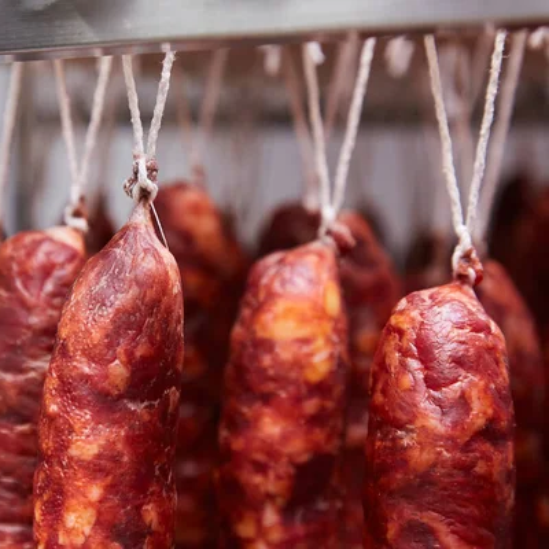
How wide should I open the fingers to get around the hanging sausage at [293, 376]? The hanging sausage at [293, 376] is approximately 0.046 m in width.
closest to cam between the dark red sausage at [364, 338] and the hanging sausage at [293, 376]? Of the dark red sausage at [364, 338] and the hanging sausage at [293, 376], the shallower in depth is the hanging sausage.
